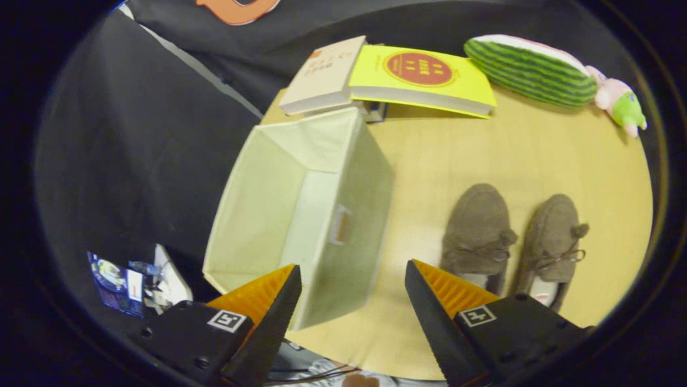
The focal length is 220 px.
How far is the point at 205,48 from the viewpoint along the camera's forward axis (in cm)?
53.9

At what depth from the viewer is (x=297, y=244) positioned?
1.300 feet

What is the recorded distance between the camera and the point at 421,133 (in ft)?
1.226

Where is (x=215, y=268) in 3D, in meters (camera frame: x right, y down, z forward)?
(-0.199, 0.136, 0.275)

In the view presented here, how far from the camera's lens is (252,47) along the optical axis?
21.80 inches

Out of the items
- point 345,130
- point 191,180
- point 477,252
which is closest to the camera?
point 477,252

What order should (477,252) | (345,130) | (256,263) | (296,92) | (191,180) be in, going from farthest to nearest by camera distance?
(191,180) > (296,92) > (256,263) > (345,130) > (477,252)

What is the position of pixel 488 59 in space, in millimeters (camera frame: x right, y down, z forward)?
(273, -286, 261)

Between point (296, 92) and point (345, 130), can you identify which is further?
point (296, 92)

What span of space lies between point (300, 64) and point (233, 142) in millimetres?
508

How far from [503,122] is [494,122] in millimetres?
18

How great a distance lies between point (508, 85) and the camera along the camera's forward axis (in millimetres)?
275

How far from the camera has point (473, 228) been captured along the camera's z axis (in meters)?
0.211

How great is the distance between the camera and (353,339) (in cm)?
27.5

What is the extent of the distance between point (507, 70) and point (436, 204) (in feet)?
1.045

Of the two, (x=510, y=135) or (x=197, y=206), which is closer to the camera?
(x=510, y=135)

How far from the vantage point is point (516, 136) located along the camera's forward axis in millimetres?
276

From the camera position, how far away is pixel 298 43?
0.527 meters

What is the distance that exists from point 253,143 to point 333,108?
0.176 m

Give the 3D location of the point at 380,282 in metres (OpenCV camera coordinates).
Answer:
(0.056, 0.155, 0.302)

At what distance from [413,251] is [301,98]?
1.242ft

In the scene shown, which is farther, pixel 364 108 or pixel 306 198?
pixel 306 198

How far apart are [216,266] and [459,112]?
0.527 meters
